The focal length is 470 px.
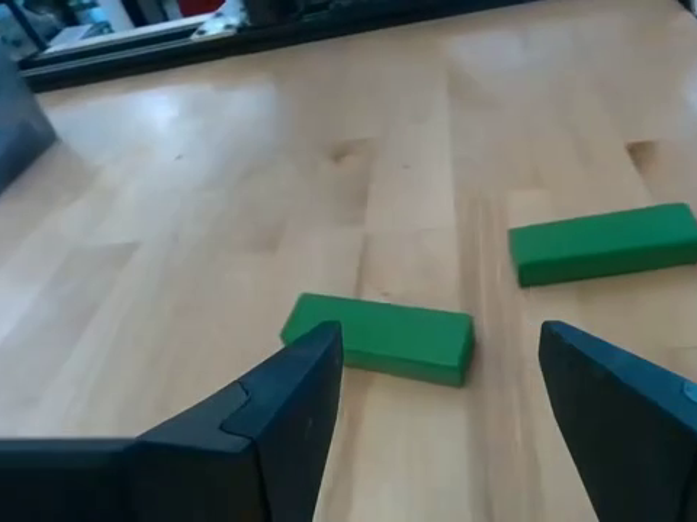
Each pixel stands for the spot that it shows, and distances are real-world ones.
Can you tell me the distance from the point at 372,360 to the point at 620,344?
0.092 meters

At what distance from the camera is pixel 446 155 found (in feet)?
0.914

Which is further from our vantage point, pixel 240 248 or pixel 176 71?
pixel 176 71

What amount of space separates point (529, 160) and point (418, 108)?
0.104 m

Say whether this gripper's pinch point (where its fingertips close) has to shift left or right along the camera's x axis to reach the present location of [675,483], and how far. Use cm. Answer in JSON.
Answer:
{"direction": "right", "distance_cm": 2.2}

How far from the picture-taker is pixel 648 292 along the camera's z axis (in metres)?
0.176

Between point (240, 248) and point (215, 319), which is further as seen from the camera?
point (240, 248)

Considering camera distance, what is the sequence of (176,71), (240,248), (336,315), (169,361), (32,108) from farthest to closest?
(176,71), (32,108), (240,248), (169,361), (336,315)

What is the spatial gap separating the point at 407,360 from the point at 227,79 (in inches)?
15.03

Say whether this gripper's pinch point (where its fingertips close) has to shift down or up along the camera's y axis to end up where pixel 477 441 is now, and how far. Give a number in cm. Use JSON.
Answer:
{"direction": "down", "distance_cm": 4.0}

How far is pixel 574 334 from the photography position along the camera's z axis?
90mm

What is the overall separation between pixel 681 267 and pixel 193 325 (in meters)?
0.217

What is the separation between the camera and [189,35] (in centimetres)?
53.9

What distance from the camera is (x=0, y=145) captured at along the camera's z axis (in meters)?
0.396

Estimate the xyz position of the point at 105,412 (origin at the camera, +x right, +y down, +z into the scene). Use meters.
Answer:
(-0.101, 0.064, 0.206)

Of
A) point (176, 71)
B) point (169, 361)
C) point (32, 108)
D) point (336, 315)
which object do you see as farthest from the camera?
point (176, 71)

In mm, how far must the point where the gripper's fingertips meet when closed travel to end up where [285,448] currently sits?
47

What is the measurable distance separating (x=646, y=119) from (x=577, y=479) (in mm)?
216

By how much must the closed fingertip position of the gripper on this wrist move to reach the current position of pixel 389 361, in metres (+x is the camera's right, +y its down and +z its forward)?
(-0.005, 0.017, 0.067)

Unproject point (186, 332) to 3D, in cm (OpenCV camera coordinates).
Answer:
(-7.5, 3.4, 22.8)

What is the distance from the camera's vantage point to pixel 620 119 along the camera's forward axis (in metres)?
0.261

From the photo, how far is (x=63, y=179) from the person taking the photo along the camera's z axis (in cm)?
38.6

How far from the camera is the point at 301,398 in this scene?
78mm

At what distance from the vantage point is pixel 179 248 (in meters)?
0.278

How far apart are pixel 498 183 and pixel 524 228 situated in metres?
0.058

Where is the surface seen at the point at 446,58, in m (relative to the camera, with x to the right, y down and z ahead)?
(0.080, -0.165, 0.378)

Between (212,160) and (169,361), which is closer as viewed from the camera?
(169,361)
